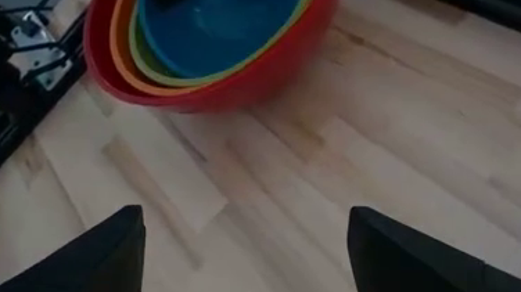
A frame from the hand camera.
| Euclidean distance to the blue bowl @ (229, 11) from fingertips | 14.6 inches. |
